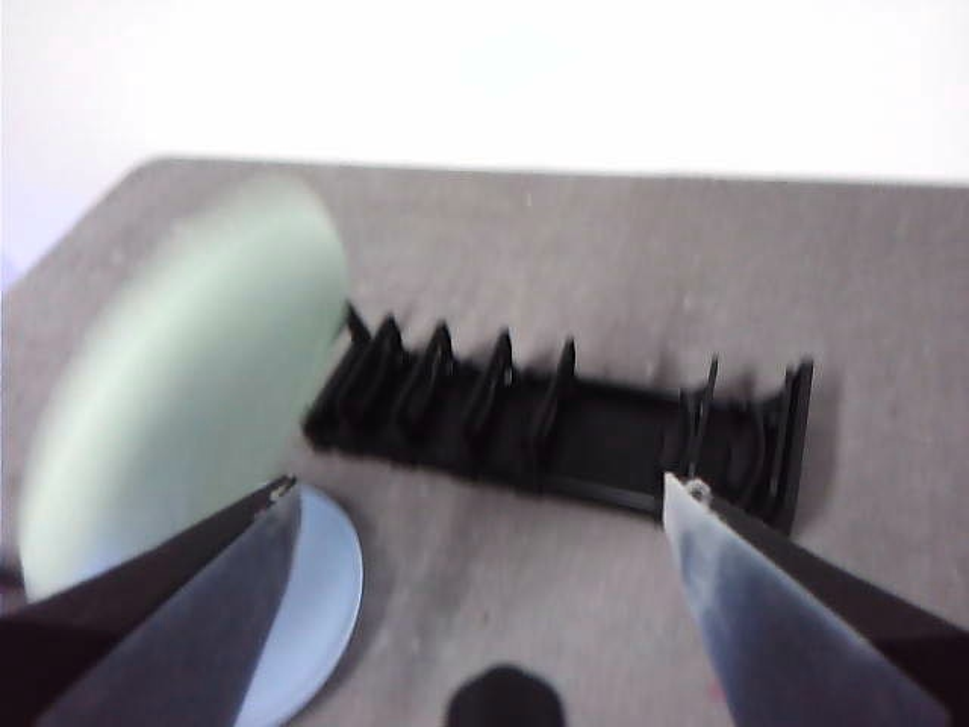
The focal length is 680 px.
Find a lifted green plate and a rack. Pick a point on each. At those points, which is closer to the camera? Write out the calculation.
Lifted green plate: at (182, 409), depth ≈ 31.3 cm
Rack: at (560, 424), depth ≈ 57.2 cm
Comparison: 31.3 < 57.2
Closer to the camera: lifted green plate
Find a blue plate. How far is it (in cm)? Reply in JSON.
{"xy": [318, 606], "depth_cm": 52.2}
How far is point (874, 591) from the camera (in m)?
0.091
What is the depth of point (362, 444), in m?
0.589
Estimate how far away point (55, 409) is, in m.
0.722
